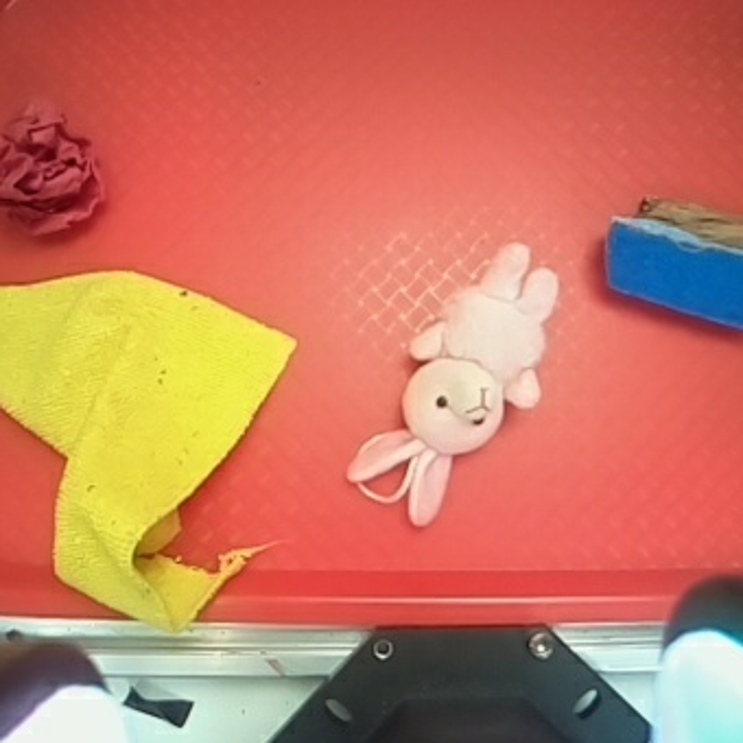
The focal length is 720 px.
The red paper at (x=38, y=171) has a depth from the camera of 28.0 cm.
The tray at (x=394, y=569) is at a depth of 28.1 cm.
The red paper at (x=38, y=171) is roughly 4.9 cm across.
